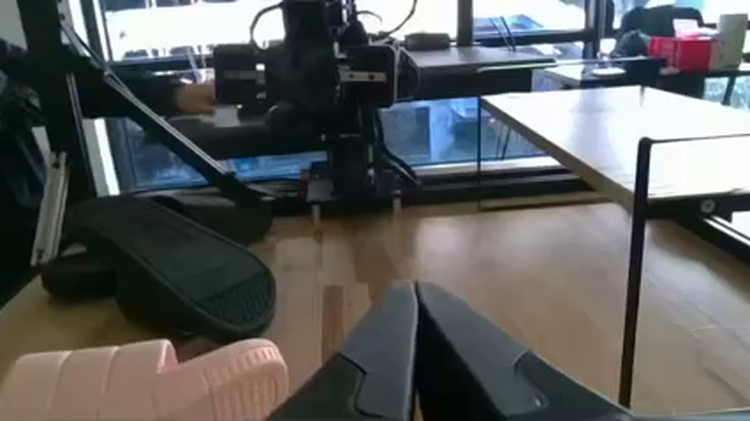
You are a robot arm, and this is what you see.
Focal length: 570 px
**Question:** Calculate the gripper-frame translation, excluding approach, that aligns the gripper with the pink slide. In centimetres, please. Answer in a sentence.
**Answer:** Aiming the tool tip at the pink slide without moving forward requires 8.7 cm to the left and 5.3 cm down.

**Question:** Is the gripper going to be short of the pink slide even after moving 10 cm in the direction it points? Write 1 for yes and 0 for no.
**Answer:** 0

